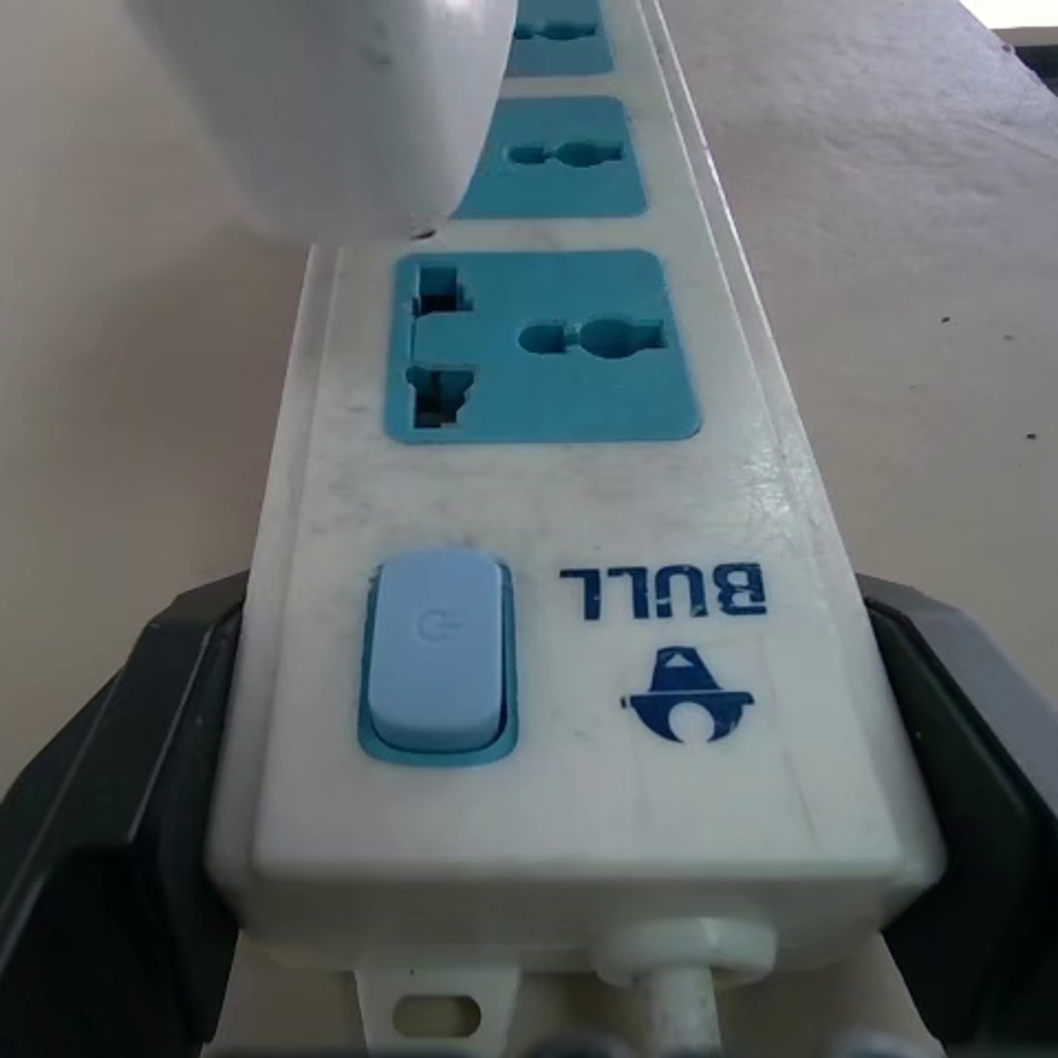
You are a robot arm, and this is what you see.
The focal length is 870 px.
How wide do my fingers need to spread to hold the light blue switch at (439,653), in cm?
1.1cm.
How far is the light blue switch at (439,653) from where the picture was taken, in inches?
2.8in.
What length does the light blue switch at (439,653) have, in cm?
1.8cm.
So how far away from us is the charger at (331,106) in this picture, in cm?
7.0cm.
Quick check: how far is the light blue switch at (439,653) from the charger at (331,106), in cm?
4.5cm.
